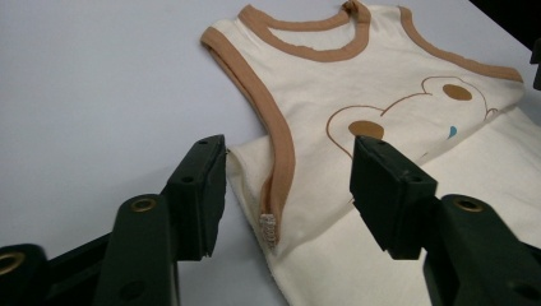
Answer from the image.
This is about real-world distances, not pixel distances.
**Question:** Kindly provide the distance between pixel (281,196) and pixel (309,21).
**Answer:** 0.176 metres

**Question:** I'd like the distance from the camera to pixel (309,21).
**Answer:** 0.241 metres

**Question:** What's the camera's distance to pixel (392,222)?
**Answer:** 0.077 metres

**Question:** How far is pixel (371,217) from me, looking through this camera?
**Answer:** 0.089 metres

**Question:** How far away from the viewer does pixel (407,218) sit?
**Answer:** 0.075 metres

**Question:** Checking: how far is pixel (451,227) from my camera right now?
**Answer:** 0.063 metres

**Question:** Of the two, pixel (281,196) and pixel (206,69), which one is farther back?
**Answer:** pixel (206,69)

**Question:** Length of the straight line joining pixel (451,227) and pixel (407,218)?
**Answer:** 0.013 metres

